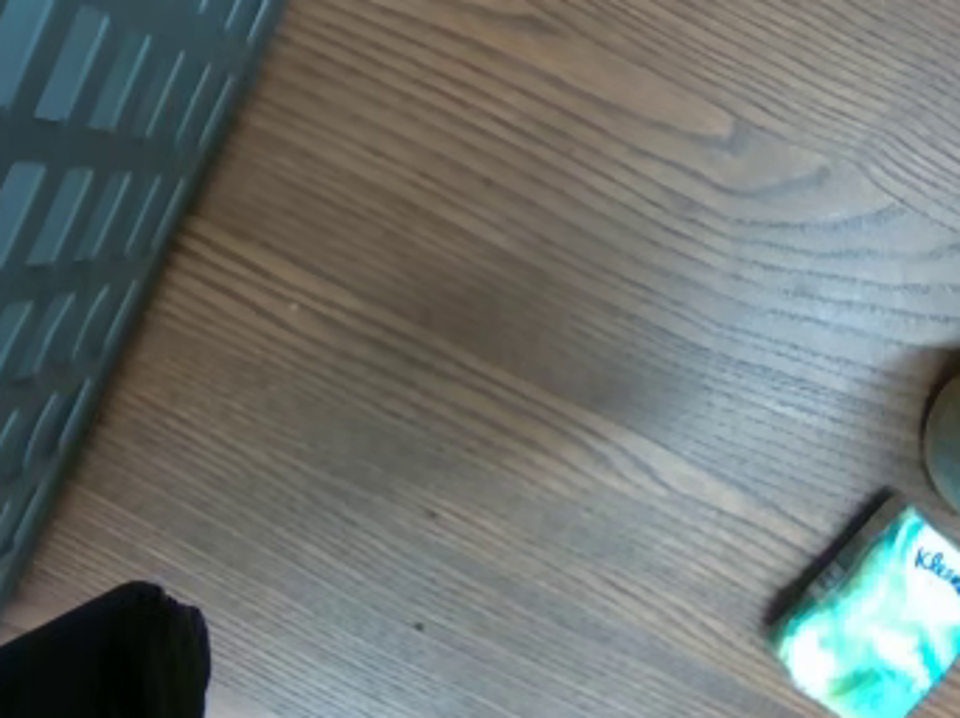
Q1. Can the hand, opened 10 cm, get around the tissue pack at x=894, y=629? (yes/no)
A1. Yes

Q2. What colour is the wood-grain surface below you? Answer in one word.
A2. Brown

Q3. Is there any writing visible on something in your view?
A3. Yes, on the small pack.

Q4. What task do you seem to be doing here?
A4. The task isn't clear, but it may involve moving small items on a wooden surface to or from a slotted basket.

